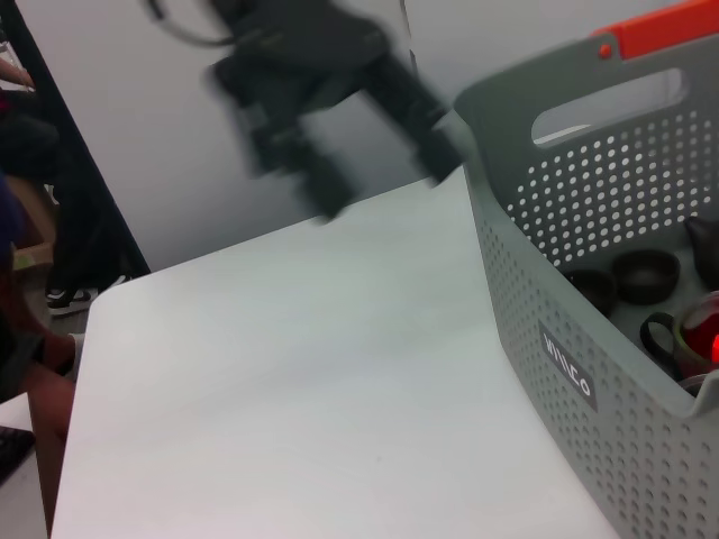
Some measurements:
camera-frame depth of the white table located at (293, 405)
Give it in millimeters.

508

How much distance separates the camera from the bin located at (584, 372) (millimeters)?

312

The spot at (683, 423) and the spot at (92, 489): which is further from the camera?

spot at (92, 489)

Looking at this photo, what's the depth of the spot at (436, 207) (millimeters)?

697

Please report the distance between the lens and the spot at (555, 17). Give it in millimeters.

760

